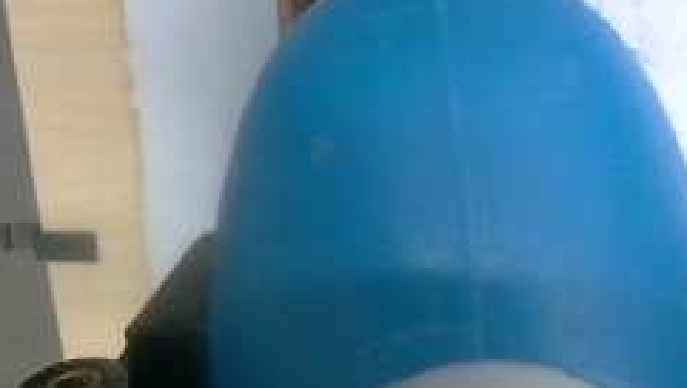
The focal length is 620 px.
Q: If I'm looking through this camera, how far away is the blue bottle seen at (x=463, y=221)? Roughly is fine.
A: The blue bottle seen at (x=463, y=221) sits about 7 cm away.
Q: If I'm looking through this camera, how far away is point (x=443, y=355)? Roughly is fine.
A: Point (x=443, y=355) sits about 6 cm away.
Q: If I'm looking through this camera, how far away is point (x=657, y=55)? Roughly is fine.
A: Point (x=657, y=55) sits about 37 cm away.
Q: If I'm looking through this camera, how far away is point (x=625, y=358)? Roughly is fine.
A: Point (x=625, y=358) sits about 6 cm away.
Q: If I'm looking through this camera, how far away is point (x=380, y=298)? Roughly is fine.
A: Point (x=380, y=298) sits about 6 cm away.
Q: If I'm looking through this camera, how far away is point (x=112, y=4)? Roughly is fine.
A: Point (x=112, y=4) sits about 41 cm away.
